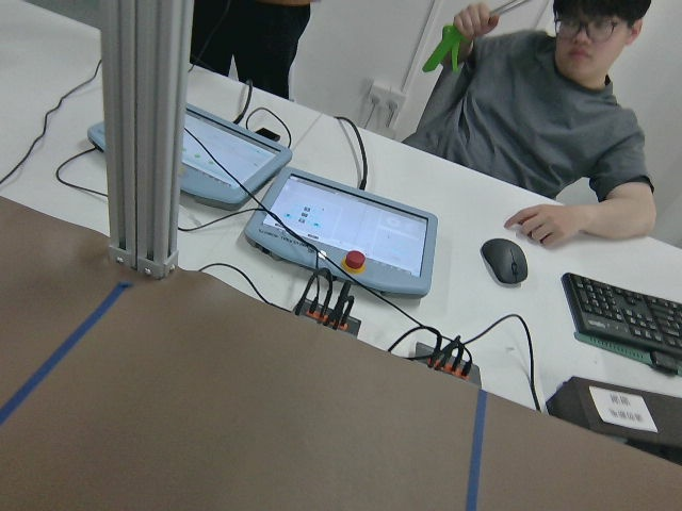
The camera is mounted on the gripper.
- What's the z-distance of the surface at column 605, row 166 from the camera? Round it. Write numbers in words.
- one hundred nineteen centimetres
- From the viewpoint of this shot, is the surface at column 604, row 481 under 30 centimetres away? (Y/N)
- N
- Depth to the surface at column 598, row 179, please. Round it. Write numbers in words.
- one hundred twenty centimetres
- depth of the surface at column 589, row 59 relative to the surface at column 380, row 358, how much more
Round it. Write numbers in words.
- sixty centimetres
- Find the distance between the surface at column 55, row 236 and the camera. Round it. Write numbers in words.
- fifty-four centimetres
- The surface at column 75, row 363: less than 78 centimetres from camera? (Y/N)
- Y
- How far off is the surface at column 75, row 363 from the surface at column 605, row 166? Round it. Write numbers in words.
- one hundred nineteen centimetres
